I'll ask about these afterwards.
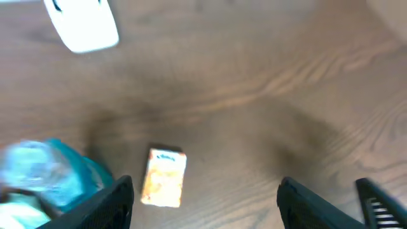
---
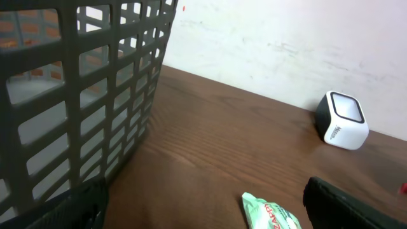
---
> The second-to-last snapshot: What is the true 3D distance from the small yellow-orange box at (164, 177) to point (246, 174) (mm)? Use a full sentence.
Point (246, 174) lies at a distance from the small yellow-orange box at (164, 177) of about 137 millimetres.
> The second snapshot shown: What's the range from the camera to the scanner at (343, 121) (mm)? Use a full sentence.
In camera coordinates, the scanner at (343, 121) has a depth of 445 millimetres.
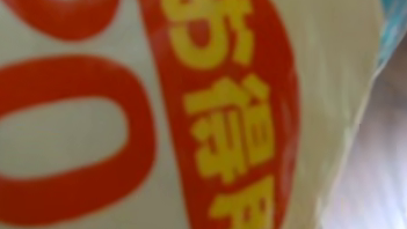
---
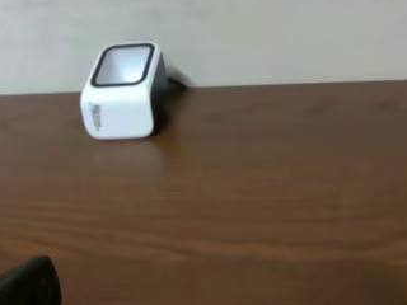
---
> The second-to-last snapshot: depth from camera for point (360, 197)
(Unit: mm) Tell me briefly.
Point (360, 197) sits 335 millimetres from the camera.
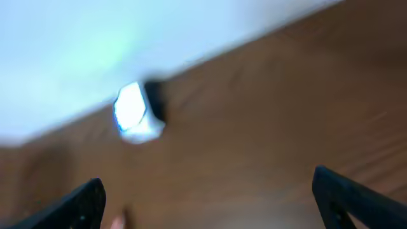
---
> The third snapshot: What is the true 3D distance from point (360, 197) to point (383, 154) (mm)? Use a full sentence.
The real-world distance between point (360, 197) and point (383, 154) is approximately 43 millimetres.
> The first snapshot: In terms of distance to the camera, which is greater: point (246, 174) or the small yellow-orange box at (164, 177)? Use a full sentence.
Comparing point (246, 174) with the small yellow-orange box at (164, 177), the object at greater depth is point (246, 174).
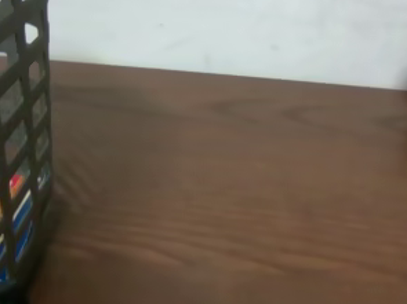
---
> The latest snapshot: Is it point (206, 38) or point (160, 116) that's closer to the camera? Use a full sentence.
Out of point (206, 38) and point (160, 116), closest to the camera is point (160, 116).
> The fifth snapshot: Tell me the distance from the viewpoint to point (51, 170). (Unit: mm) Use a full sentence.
Relative to the camera, point (51, 170) sits at a depth of 739 millimetres.
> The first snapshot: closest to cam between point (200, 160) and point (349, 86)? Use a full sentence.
Looking at point (200, 160) and point (349, 86), what sits nearer the lens is point (200, 160).
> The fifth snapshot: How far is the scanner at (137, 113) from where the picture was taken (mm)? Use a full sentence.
The scanner at (137, 113) has a depth from the camera of 483 millimetres.
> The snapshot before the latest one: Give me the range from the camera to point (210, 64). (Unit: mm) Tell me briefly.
Point (210, 64) sits 511 millimetres from the camera.
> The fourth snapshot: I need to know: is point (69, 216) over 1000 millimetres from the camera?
Nope
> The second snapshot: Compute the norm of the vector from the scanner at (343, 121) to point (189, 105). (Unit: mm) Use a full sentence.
The real-world distance between the scanner at (343, 121) and point (189, 105) is approximately 339 millimetres.
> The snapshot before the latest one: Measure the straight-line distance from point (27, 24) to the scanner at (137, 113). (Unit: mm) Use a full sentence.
Measured in 3D, the distance from point (27, 24) to the scanner at (137, 113) is 250 millimetres.
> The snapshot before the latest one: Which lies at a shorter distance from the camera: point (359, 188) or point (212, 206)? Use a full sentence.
Of point (359, 188) and point (212, 206), the lower depth value goes to point (359, 188).
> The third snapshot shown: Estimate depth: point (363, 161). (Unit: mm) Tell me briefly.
Point (363, 161) appears at a camera distance of 331 millimetres.
